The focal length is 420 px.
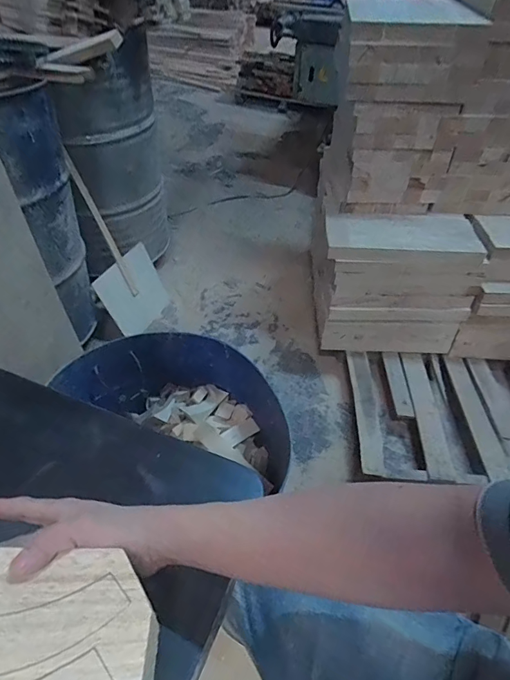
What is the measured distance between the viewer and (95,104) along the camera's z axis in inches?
58.17

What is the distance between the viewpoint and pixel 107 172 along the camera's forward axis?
161.9 centimetres

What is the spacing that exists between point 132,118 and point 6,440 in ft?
4.908

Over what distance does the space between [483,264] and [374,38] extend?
726 mm

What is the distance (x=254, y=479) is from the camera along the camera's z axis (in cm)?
46.9

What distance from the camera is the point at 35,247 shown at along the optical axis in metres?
1.198

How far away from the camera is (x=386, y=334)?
5.167 feet

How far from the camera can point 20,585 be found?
0.986 ft

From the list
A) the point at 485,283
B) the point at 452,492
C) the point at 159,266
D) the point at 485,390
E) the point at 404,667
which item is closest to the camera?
the point at 452,492

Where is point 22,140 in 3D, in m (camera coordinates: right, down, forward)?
(-0.604, -0.517, 1.097)

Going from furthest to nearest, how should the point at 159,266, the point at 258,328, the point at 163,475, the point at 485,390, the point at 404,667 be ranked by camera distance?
the point at 159,266 > the point at 258,328 > the point at 485,390 > the point at 163,475 > the point at 404,667

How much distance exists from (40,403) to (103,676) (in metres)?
0.330

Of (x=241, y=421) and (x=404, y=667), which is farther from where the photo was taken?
(x=241, y=421)

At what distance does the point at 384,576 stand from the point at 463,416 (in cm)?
137.1

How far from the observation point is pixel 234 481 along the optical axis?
1.522 ft

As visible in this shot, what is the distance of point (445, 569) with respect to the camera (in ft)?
0.851

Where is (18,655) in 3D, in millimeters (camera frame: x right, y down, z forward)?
(-153, 203, 273)

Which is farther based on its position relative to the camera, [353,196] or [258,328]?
[258,328]

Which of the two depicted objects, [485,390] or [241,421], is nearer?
[241,421]

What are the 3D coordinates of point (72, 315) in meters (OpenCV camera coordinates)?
(-0.635, -0.084, 1.471)

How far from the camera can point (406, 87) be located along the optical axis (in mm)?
1166

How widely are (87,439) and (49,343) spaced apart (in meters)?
0.774

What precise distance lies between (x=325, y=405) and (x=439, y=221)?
0.754 meters
